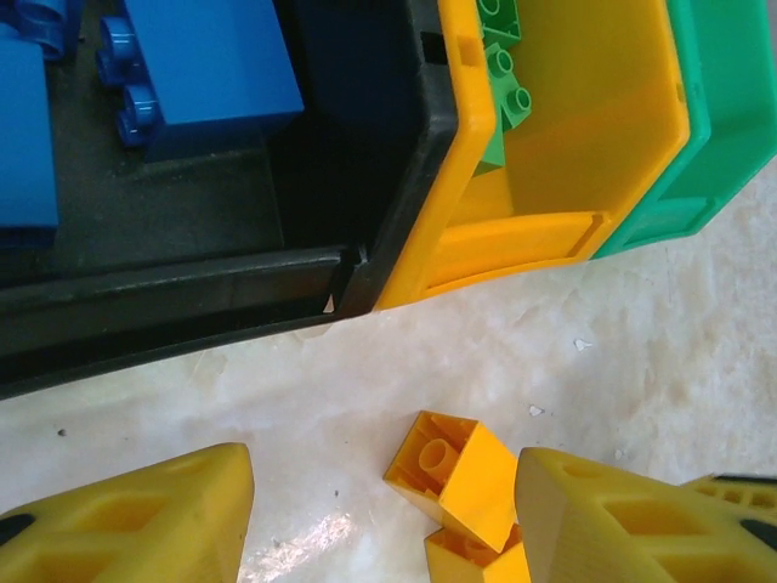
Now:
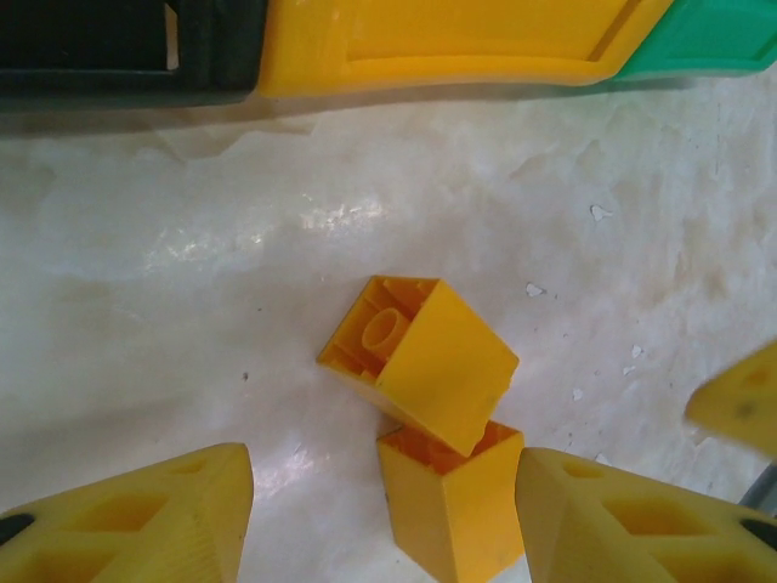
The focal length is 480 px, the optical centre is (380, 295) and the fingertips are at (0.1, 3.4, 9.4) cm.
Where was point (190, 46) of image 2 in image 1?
[343, 301]
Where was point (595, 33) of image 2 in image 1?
[572, 241]
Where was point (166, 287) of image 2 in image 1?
[288, 429]
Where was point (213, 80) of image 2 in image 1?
[350, 313]
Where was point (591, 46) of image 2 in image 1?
[570, 247]
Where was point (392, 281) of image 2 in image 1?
[438, 417]
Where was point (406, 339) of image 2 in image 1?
[457, 468]
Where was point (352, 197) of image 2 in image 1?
[407, 354]
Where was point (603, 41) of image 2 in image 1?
[578, 244]
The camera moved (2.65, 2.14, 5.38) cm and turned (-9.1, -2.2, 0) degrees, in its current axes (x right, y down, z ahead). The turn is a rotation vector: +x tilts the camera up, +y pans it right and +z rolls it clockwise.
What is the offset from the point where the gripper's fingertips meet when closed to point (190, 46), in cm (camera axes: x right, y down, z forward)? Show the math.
Match in image 1: (343, 301)
Lens distortion: small
Without the rotation = (343, 301) rotated by (9.1, 2.2, 0) degrees = (361, 224)
Disparity in y = 224 - 46 = 178 px
Pixels from centre = 224 - 295 = -71 px
Depth = (focal length * move down - pixels from centre * move ahead) / disparity = (480 * 2.14 - (-71) * 5.38) / 178 = (1027.2 - (-381.98)) / 178 = 1409.18 / 178 = 7.9 cm
Right of the camera = (x - centre x) * depth / focal length = (190 - 380) * 7.9 / 480 = -3.1 cm
Down from the camera = (y - centre y) * depth / focal length = (46 - 295) * 7.9 / 480 = -4.1 cm
From the fingertips = (right, down, depth) - fingertips = (-3.1, -4.1, 7.9) - (0.1, 3.4, 9.4) = (-3.2, -7.5, -1.5) cm
Would closing now pinch that exact spot? no
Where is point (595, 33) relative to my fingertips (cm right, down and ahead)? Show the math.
Match in image 1: (572, 241)
Lens distortion: small
Without the rotation = (572, 241) rotated by (9.1, 2.2, 0) degrees = (600, 160)
Disparity in y = 160 - 33 = 127 px
Pixels from centre = 160 - 295 = -135 px
Depth = (focal length * move down - pixels from centre * move ahead) / disparity = (480 * 2.14 - (-135) * 5.38) / 127 = (1027.2 - (-726.3)) / 127 = 1753.5 / 127 = 13.8 cm
Right of the camera = (x - centre x) * depth / focal length = (595 - 380) * 13.8 / 480 = 6.2 cm
Down from the camera = (y - centre y) * depth / focal length = (33 - 295) * 13.8 / 480 = -7.5 cm
From the fingertips = (right, down, depth) - fingertips = (6.2, -7.5, 13.8) - (0.1, 3.4, 9.4) = (6.1, -10.9, 4.4) cm
Would closing now pinch that exact spot? no
